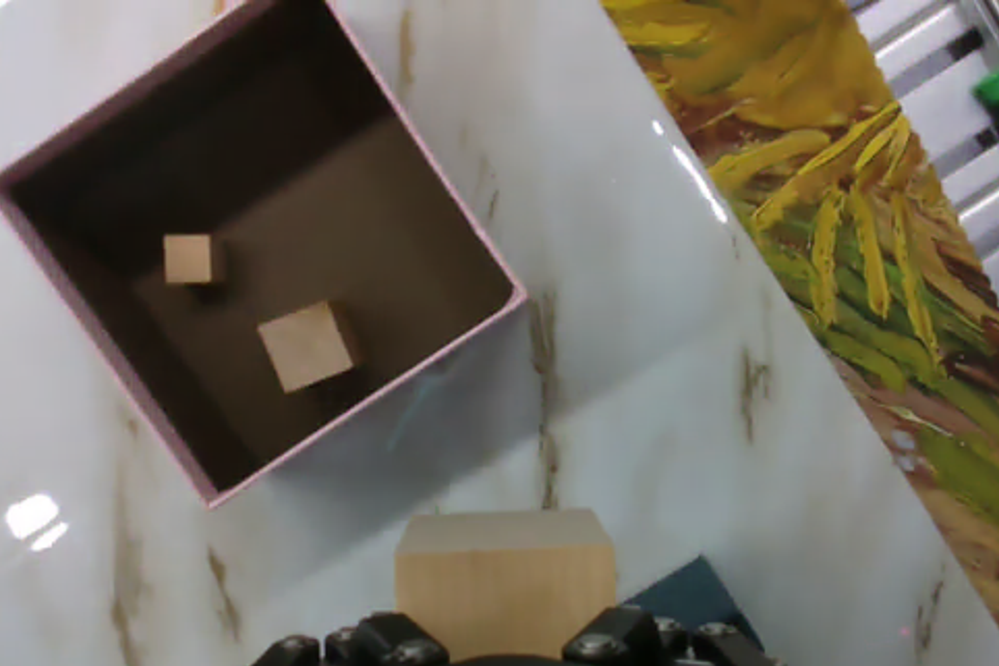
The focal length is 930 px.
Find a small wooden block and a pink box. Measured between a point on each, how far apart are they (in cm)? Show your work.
Small wooden block: pixel (305, 339), depth ≈ 38.4 cm
Pink box: pixel (255, 148), depth ≈ 40.5 cm
Gap in the image plane ≈ 8.7 cm
Depth gap = 40.5 - 38.4 = 2.1 cm
Total distance = √(gap in the image plane² + depth gap²) = √(8.7² + 2.1²) = 8.9 cm
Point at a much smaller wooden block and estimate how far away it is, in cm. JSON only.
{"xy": [191, 250], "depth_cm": 39.0}
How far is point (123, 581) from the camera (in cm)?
42.5
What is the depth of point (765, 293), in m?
0.414
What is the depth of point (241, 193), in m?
0.407
